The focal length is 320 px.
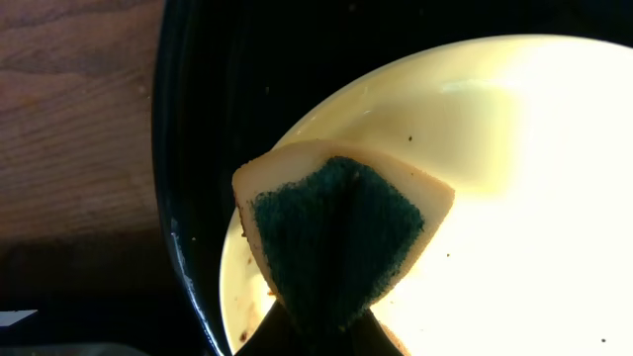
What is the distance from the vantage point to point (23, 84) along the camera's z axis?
131 millimetres

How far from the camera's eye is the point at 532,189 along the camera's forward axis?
0.114 meters

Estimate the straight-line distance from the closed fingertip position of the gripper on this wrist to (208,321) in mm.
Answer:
65

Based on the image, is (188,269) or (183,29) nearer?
(183,29)

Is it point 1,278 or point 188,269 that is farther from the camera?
point 1,278

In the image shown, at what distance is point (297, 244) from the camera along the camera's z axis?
69 mm

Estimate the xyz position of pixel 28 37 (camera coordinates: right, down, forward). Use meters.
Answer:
(-0.114, -0.056, 0.125)

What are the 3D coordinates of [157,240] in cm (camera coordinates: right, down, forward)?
(-7.2, 2.8, 14.4)

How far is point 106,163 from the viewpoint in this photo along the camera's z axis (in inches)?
5.36

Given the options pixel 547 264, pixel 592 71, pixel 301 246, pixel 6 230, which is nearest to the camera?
pixel 301 246

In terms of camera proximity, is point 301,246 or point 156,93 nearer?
point 301,246

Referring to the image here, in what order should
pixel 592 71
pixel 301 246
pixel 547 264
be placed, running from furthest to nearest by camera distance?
pixel 547 264, pixel 592 71, pixel 301 246

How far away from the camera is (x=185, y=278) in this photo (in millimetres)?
128

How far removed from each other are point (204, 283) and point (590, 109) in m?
0.151

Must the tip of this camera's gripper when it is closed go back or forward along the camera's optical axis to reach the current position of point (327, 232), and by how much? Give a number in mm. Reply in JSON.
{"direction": "back", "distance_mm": 26}

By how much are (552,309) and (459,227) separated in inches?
1.99

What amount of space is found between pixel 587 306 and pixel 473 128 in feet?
0.277

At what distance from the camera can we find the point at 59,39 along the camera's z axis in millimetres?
124

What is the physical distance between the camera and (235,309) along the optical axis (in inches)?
5.00

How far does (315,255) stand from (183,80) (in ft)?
0.254

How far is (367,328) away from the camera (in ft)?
0.208

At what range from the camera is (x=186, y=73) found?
0.353 feet

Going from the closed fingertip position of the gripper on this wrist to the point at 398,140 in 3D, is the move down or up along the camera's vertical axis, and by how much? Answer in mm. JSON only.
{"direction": "up", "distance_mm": 47}

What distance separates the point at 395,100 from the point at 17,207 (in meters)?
0.175

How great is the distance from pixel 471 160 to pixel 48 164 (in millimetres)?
175

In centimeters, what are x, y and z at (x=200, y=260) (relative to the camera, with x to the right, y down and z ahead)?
(-4.8, 3.3, 13.0)

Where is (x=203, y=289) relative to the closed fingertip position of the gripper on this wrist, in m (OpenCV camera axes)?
(-0.046, 0.012, 0.036)
